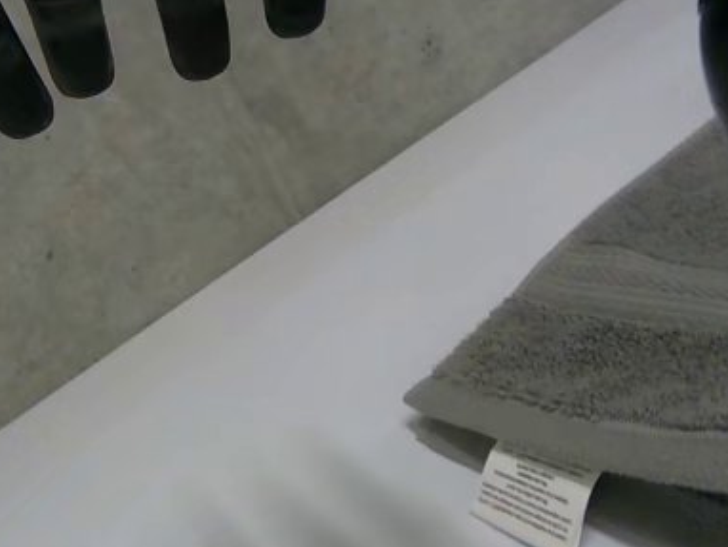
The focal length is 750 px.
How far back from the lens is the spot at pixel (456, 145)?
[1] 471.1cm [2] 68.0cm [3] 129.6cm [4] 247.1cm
2

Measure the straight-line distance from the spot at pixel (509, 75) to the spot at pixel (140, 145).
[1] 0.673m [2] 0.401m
2

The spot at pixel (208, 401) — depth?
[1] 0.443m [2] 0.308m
1

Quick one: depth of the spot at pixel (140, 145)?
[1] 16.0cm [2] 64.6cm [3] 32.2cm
2

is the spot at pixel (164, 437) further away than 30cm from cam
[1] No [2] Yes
2

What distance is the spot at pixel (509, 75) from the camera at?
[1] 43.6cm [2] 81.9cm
2

